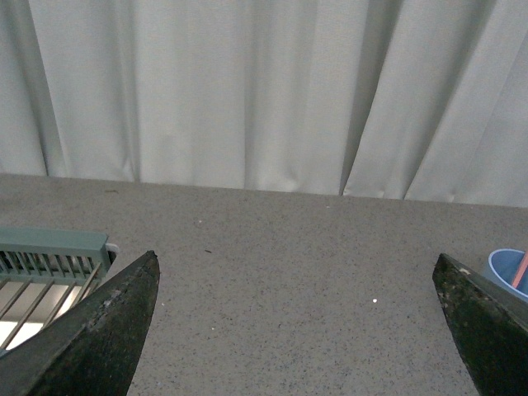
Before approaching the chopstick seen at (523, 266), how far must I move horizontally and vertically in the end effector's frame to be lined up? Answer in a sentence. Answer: You'd move 293 mm right and 183 mm down.
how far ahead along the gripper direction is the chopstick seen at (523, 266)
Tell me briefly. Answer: Roughly 213 mm.
